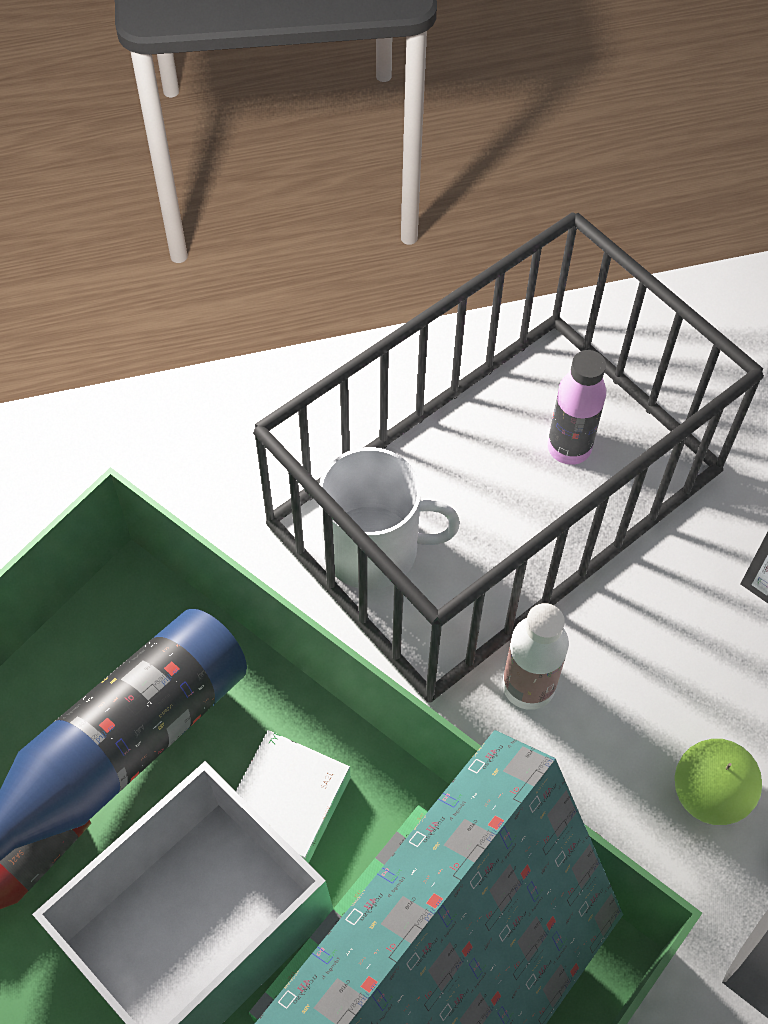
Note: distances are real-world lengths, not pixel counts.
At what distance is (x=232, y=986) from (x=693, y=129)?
6.043 feet

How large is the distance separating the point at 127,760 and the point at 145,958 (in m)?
0.151

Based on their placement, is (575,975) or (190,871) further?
(190,871)

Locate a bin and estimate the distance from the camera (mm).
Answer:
[188, 908], 1061 mm

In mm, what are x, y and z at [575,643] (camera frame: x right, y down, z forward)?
(172, 118, 1219)

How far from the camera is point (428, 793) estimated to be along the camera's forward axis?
3.758 feet

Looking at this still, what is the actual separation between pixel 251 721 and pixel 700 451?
466 millimetres

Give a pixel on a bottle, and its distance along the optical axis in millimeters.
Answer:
(578, 409), 1231 millimeters

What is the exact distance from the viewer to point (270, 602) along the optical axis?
112.1 cm

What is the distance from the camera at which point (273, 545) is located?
126.6 cm

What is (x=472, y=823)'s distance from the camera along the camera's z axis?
88.3cm

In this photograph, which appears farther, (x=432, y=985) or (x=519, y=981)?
(x=519, y=981)

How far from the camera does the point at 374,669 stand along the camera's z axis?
107.5 centimetres

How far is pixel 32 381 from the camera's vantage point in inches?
82.50

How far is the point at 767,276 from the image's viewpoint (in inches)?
56.33

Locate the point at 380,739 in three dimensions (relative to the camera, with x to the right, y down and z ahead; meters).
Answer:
(-0.003, 0.196, 1.169)

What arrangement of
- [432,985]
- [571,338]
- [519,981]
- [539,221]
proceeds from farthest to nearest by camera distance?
1. [539,221]
2. [571,338]
3. [519,981]
4. [432,985]

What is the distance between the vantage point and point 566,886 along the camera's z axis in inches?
37.36

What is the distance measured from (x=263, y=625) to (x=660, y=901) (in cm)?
40.3
